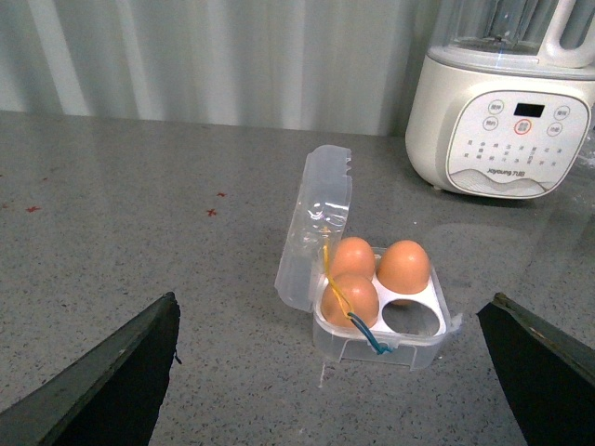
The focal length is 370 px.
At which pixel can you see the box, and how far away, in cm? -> [358, 350], 27 centimeters
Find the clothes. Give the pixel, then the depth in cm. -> No clothes in this image.
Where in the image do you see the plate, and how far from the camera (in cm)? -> Not in this picture.
